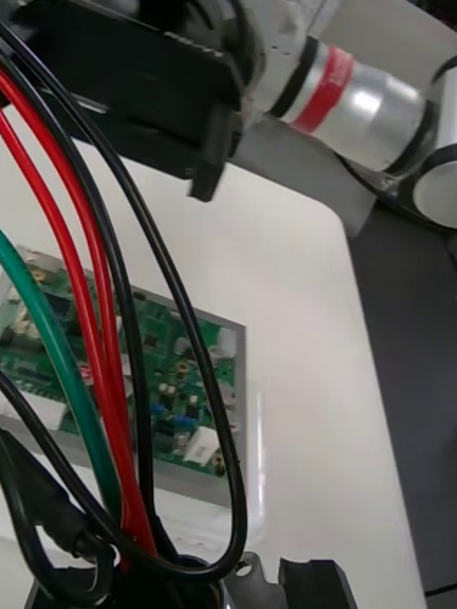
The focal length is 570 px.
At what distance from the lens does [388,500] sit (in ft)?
1.98

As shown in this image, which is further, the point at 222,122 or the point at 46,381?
the point at 46,381

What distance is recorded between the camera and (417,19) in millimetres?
1789

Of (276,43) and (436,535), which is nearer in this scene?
(276,43)

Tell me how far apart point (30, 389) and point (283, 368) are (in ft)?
1.31

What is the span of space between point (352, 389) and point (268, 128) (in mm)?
1411

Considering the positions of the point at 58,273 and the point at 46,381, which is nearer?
the point at 46,381

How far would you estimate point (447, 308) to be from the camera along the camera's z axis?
2.67 metres

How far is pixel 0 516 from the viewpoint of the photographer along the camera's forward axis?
0.37 metres

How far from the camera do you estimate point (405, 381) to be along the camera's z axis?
2.11m

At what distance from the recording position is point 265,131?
193.3 cm

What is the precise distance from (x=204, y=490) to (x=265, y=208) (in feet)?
2.27

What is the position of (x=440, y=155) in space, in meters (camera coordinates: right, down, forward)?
(0.156, -0.109, 0.426)

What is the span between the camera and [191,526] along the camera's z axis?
35.8 cm

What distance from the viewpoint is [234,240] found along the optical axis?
2.794 feet

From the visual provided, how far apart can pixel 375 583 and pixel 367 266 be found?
217.6 cm

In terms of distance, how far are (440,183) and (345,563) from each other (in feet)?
1.14

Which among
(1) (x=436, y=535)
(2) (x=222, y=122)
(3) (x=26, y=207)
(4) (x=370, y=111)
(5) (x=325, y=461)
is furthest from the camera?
(1) (x=436, y=535)

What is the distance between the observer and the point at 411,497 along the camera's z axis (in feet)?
5.56

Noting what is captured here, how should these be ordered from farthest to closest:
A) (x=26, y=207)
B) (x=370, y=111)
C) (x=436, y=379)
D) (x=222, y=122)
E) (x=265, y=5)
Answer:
(x=436, y=379)
(x=26, y=207)
(x=370, y=111)
(x=265, y=5)
(x=222, y=122)

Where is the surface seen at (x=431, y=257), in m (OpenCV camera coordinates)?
(1.043, -0.238, 2.953)

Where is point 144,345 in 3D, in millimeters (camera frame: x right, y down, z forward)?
(-60, 29, 396)

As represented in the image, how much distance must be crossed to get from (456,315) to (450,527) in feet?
3.96
